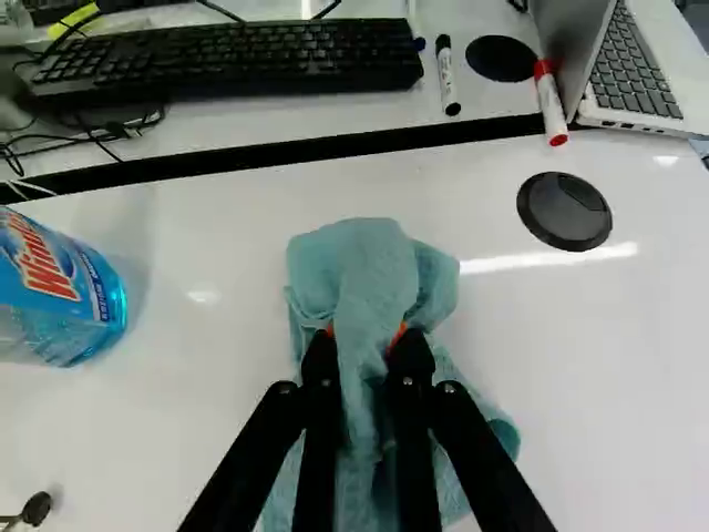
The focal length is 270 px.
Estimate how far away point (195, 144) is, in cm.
28.1
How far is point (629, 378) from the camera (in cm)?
20.4
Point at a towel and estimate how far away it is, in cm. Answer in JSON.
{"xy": [360, 276], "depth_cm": 13.7}
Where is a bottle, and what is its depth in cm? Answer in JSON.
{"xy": [62, 296], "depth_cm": 17.1}
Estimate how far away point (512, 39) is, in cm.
33.3
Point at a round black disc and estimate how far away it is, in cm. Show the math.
Pixel: (562, 210)
Opposite edges: (519, 189), (609, 234)
Size in pixels = sqrt((609 - 519)^2 + (234 - 189)^2) = 101 px
Actual size ≈ 9.2 cm
Distance = focal length * actual size / size in pixels = 270 * 9.2 / 101 = 24.6 cm
